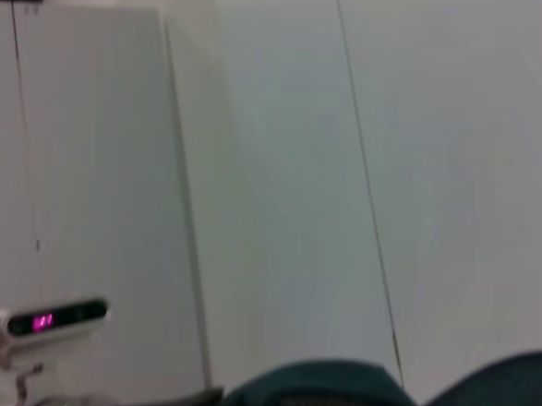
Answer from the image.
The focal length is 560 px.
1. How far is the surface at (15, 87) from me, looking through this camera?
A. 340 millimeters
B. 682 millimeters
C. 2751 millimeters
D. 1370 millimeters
D. 1370 millimeters
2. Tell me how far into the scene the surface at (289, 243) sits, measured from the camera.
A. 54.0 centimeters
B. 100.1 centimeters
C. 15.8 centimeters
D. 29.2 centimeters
B. 100.1 centimeters
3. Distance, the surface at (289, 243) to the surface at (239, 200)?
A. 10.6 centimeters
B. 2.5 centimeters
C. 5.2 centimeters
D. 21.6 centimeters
D. 21.6 centimeters
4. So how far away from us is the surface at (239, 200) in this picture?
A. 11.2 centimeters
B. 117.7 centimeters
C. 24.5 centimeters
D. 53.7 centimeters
B. 117.7 centimeters
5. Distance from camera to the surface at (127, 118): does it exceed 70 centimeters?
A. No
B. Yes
B. Yes
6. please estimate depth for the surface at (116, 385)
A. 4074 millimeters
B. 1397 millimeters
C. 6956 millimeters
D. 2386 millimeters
B. 1397 millimeters
